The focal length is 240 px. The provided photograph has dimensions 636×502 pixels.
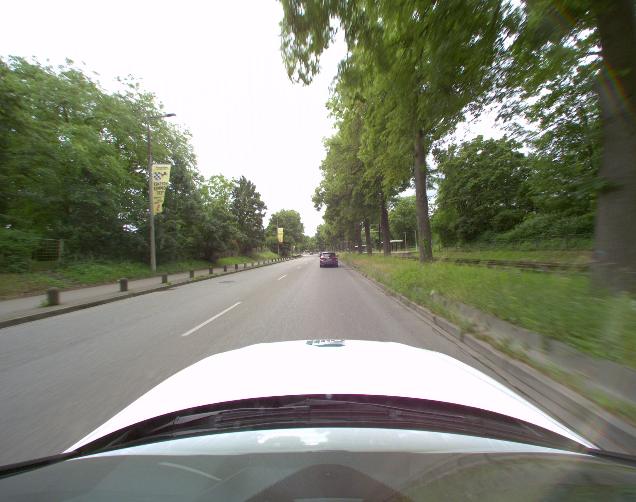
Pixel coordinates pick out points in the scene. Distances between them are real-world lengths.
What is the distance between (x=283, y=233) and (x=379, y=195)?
49.0 meters

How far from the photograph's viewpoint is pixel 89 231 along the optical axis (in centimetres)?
1372

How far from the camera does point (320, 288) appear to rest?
9822 millimetres

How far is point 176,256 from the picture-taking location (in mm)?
21129

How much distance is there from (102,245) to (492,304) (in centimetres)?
1930

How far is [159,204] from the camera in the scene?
53.9 feet

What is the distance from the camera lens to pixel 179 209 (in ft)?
66.0

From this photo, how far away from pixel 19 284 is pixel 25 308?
4.08 m

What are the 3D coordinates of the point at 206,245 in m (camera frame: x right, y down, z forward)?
(-12.81, -0.42, 26.26)

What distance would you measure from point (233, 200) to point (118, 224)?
2886 cm

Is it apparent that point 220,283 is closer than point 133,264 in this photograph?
Yes

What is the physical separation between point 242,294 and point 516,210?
28959mm

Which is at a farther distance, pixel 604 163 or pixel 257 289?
pixel 257 289

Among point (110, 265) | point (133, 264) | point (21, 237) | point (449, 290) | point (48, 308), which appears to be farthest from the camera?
point (133, 264)

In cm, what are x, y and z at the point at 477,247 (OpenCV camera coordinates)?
(1858, -18, 2851)

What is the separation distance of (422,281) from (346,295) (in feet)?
8.09

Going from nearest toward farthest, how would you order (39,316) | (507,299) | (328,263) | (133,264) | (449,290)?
(507,299) → (449,290) → (39,316) → (133,264) → (328,263)

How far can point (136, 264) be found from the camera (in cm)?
1618

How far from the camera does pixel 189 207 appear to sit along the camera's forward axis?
1923 cm

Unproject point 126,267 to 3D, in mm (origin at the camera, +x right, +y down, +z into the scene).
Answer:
(-12192, 1072, 14819)

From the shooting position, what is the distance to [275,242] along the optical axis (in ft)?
196

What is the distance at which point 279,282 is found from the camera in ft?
38.8

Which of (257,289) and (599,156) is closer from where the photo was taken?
(599,156)
